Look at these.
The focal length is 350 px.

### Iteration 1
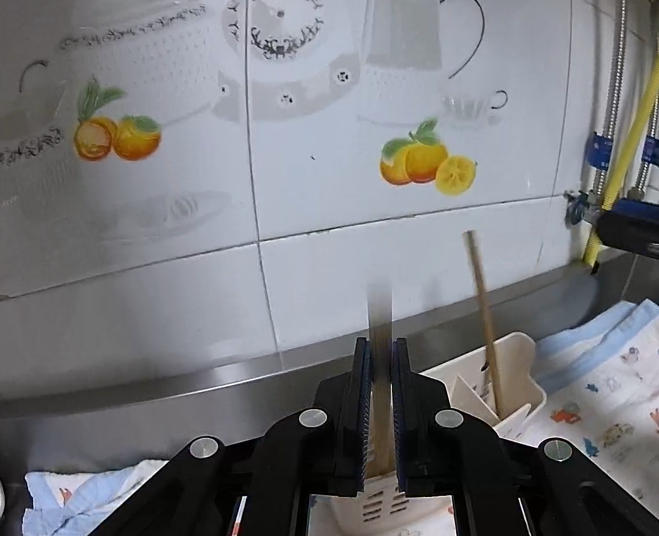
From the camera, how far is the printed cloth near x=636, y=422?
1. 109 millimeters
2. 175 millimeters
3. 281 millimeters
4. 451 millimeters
3
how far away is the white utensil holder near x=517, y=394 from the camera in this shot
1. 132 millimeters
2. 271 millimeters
2
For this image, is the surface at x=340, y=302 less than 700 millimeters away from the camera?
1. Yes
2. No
1
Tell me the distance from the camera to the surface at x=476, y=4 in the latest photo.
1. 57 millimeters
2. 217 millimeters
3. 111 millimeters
2
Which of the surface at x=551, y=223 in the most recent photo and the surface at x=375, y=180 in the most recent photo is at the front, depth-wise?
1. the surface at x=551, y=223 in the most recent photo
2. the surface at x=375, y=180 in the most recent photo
2

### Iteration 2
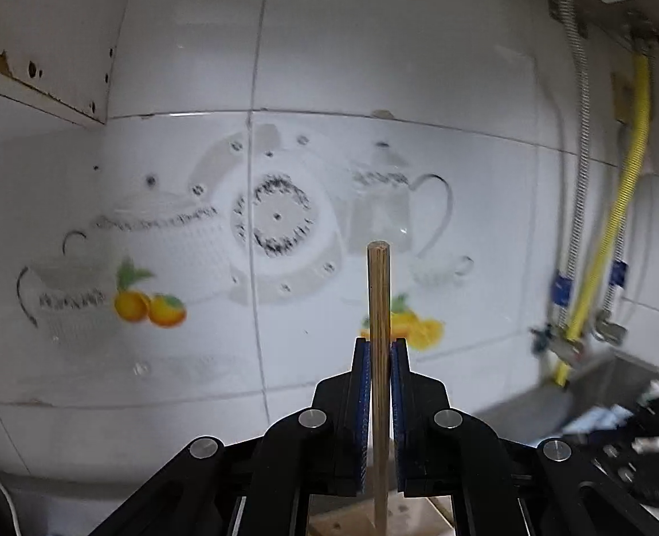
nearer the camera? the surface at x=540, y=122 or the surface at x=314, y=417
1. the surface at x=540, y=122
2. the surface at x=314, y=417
2
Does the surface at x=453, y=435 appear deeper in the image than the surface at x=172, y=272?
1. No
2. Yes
1
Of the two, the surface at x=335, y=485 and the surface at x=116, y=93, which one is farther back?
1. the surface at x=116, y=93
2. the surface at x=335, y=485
1
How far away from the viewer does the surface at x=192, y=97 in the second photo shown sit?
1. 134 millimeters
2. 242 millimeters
2

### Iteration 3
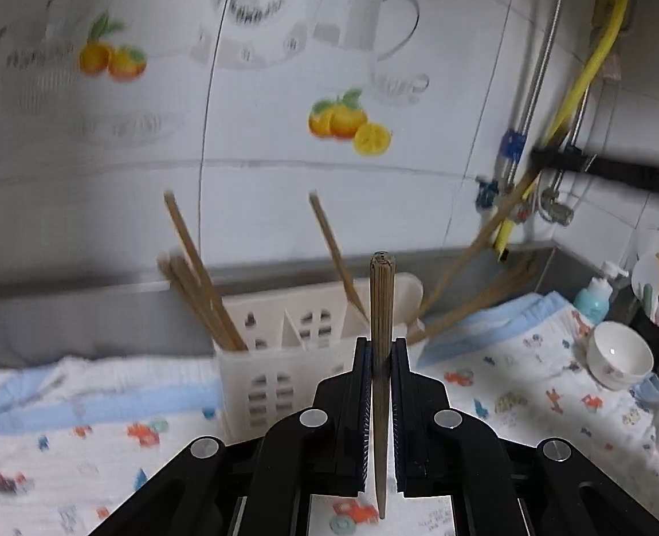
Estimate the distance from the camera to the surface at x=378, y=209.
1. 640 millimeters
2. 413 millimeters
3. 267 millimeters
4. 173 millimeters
2
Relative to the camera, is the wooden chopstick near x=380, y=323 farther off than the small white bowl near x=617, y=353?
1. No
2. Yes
1
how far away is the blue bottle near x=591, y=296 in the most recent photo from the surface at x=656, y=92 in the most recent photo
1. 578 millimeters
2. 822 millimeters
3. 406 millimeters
3
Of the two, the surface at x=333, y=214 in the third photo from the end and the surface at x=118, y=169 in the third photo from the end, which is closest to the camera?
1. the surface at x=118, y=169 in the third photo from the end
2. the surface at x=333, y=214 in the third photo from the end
1
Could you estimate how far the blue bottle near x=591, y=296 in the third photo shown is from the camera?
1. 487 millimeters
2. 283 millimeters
1
